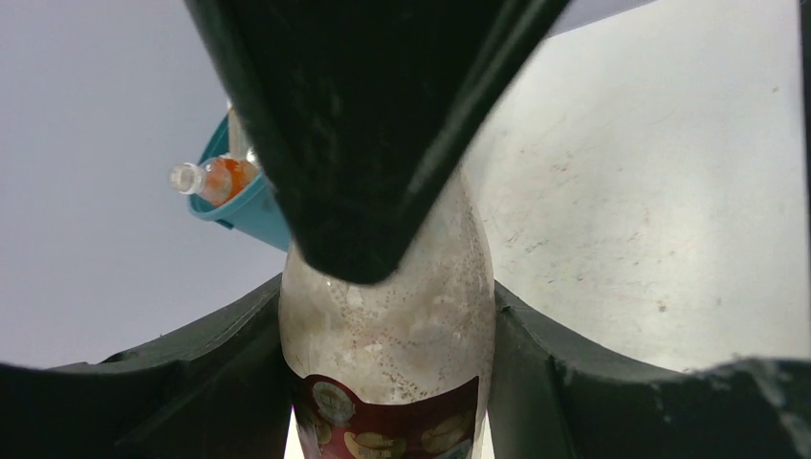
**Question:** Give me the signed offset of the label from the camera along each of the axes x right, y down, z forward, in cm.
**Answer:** (-1.3, 4.9, 10.4)

